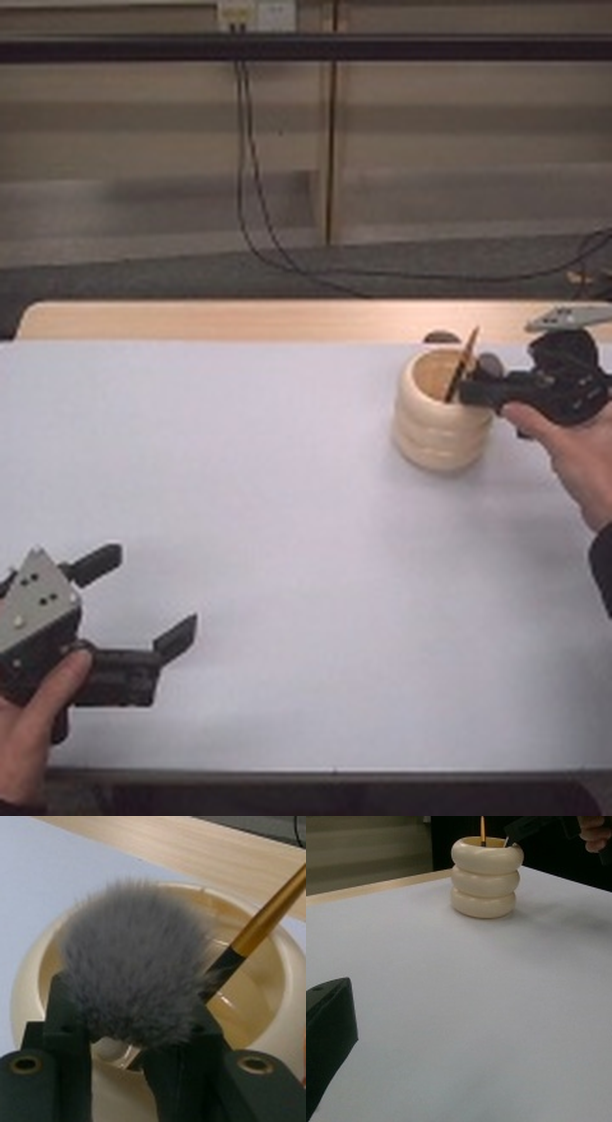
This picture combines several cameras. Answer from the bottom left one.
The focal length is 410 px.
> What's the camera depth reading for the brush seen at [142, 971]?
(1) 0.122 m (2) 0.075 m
(2)
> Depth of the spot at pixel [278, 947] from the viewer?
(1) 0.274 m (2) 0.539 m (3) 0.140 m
(3)
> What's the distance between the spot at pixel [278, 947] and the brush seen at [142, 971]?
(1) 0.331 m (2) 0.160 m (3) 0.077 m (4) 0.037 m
(3)
